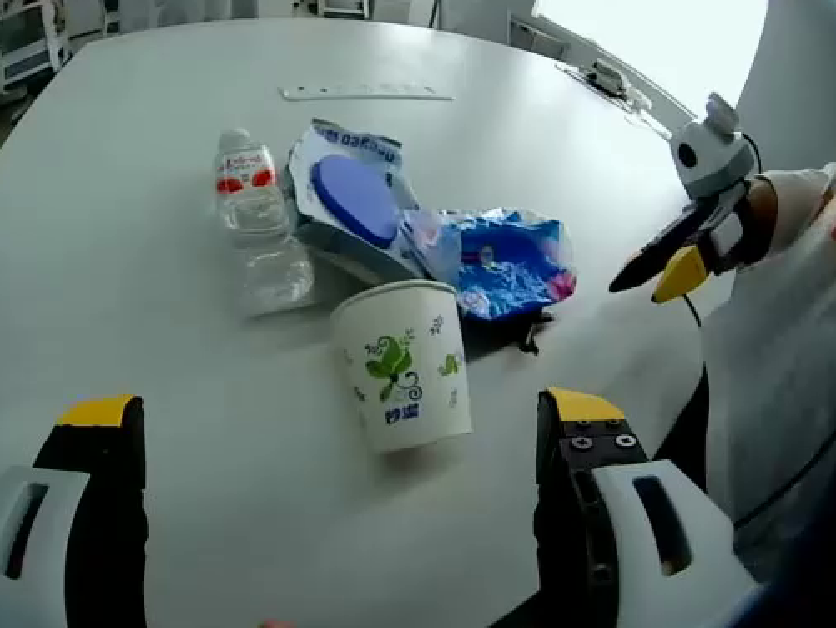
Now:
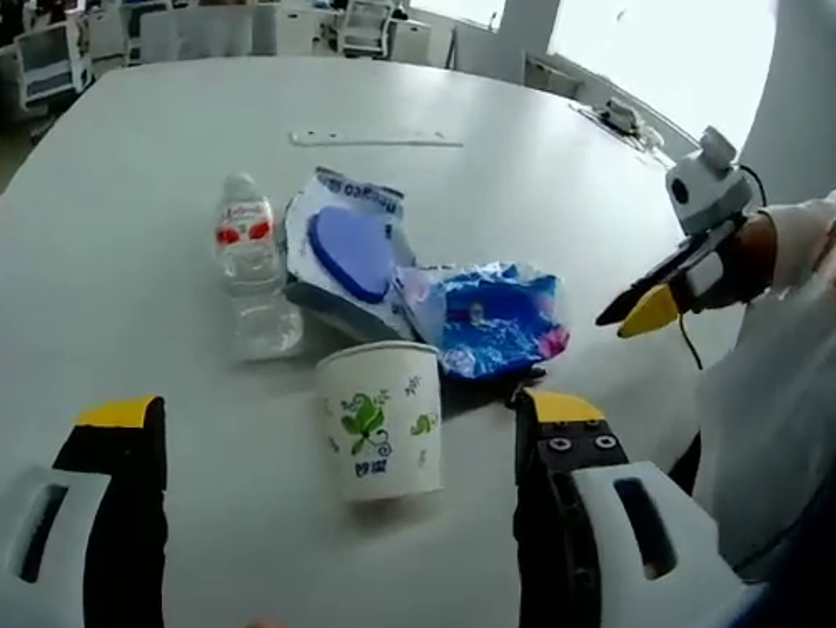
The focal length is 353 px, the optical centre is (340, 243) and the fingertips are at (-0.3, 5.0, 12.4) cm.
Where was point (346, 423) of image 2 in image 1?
[371, 368]
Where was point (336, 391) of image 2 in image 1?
[356, 337]
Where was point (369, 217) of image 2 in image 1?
[370, 166]
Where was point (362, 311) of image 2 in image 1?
[377, 252]
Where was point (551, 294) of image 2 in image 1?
[555, 239]
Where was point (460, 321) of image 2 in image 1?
[472, 264]
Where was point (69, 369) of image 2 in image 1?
[66, 346]
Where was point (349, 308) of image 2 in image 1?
[363, 249]
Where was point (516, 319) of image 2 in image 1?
[524, 263]
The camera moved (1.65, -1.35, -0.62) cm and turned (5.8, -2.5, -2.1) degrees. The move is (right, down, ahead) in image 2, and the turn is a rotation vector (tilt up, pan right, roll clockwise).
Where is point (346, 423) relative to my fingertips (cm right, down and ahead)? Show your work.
Same point in image 1: (371, 368)
Lens distortion: large, but it mostly cancels out here
Corrected for the turn = (371, 368) rotated by (-5.8, 2.5, 2.1) degrees = (383, 412)
Parallax in x = 383 − 346 = 37 px
Pixels from centre = 383 − 340 = 43 px
Depth = (focal length × move right − pixels from centre × move ahead) ÷ parallax = (353 × 1.65 − 43 × (-0.62)) ÷ 37 = (582.45 − (-26.66)) ÷ 37 = 609.11 ÷ 37 = 16.5 cm
Right of the camera ≈ 0.3 cm
Down from the camera ≈ 9.2 cm
Offset = (right, down, depth) − fingertips = (0.3, 9.2, 16.5) − (-0.3, 5.0, 12.4) = (0.6, 4.2, 4.1) cm
Between the fingers? no
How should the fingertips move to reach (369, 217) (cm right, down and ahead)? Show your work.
Same point in image 1: (370, 166)
Lens distortion: small
Corrected for the turn = (370, 166) rotated by (-5.8, 2.5, 2.1) degrees = (387, 204)
Parallax in x = 387 − 369 = 18 px
Pixels from centre = 387 − 340 = 47 px
Depth = (focal length × move right − pixels from centre × move ahead) ÷ parallax = (353 × 1.65 − 47 × (-0.62)) ÷ 18 = (582.45 − (-29.14)) ÷ 18 = 611.59 ÷ 18 = 34.0 cm
Right of the camera = (x − centre x) × depth ÷ focal length = (369 − 340) × 34.0 ÷ 353 = 2.8 cm
Down from the camera = (y − centre y) × depth ÷ focal length = (217 − 243) × 34.0 ÷ 353 = -2.5 cm
Offset = (right, down, depth) − fingertips = (2.8, -2.5, 34.0) − (-0.3, 5.0, 12.4) = (3.1, -7.5, 21.6) cm
Between the fingers? no
